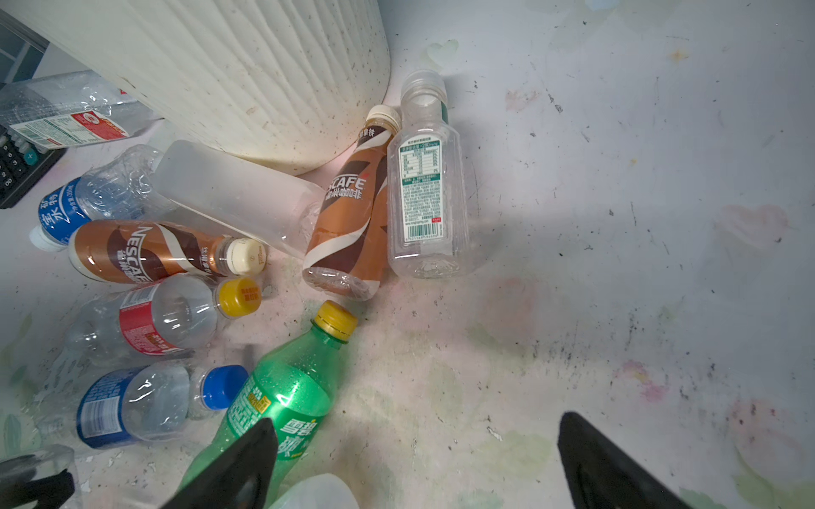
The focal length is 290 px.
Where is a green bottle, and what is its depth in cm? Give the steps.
Location: (290, 387)
Endpoints: (244, 384), (315, 432)
Apparent span = sqrt((315 - 244)**2 + (432 - 384)**2) = 86 px
Physical span ~ 5.7 cm
Depth = focal length * physical span / apparent span = 290 * 5.7 / 86 = 19.2 cm
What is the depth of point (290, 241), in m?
0.225
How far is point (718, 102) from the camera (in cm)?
23.0
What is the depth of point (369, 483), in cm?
21.5
